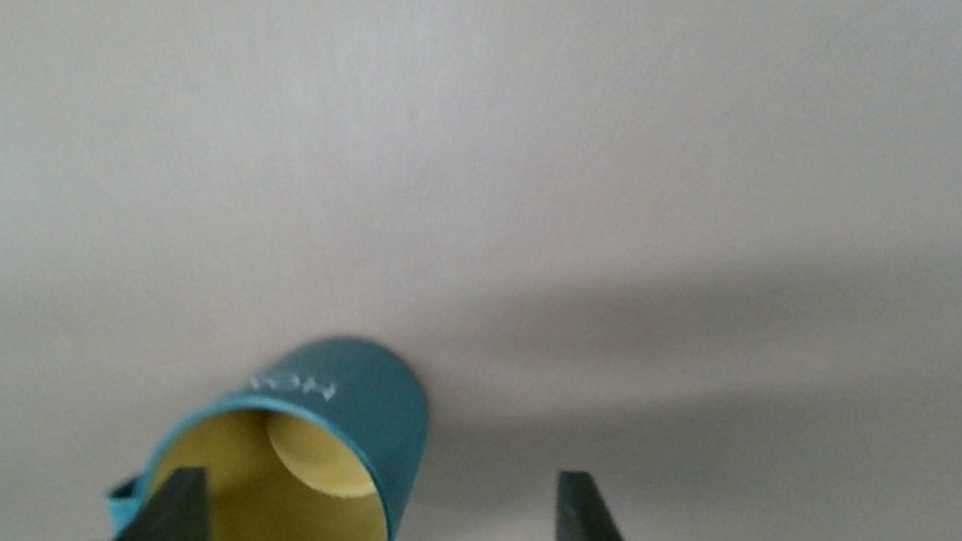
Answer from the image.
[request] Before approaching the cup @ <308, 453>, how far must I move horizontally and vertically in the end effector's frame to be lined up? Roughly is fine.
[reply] You'd move 4 cm left and 4 cm down.
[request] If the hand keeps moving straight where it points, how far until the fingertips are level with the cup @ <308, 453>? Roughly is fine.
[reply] 12 cm along the approach axis.
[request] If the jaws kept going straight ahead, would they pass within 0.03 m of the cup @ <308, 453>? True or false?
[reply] false
